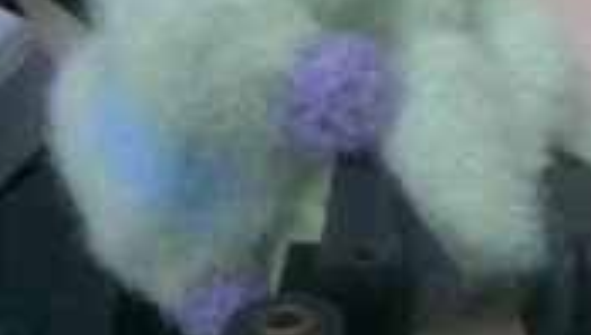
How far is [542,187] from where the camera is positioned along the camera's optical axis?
0.276ft

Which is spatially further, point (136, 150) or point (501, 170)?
point (136, 150)

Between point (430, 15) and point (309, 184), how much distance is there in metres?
0.027

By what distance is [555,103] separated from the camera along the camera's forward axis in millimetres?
93

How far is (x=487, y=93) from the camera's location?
0.291 feet

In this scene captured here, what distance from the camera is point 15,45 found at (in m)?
1.374

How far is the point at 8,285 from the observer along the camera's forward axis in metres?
0.323

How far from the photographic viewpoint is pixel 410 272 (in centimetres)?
7.9

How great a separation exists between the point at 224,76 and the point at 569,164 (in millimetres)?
45

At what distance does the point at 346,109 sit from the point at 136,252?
0.044 metres

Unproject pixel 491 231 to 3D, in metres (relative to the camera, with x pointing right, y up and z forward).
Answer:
(0.022, -0.007, 0.080)

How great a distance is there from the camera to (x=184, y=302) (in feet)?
0.330

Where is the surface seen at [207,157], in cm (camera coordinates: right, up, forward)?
(-1.0, 0.1, 9.1)

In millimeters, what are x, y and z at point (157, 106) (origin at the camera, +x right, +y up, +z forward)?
(-18, 8, 102)

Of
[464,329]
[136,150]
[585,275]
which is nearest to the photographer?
[585,275]

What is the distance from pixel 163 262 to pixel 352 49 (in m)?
0.038

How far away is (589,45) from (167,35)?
0.090 m

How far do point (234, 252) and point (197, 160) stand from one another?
1.3cm

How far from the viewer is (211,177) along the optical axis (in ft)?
0.298

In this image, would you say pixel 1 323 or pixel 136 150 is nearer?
pixel 136 150

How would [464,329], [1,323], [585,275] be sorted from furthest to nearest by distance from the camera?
[1,323] > [464,329] > [585,275]

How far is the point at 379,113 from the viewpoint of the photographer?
3.45 inches

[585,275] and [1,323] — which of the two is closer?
[585,275]
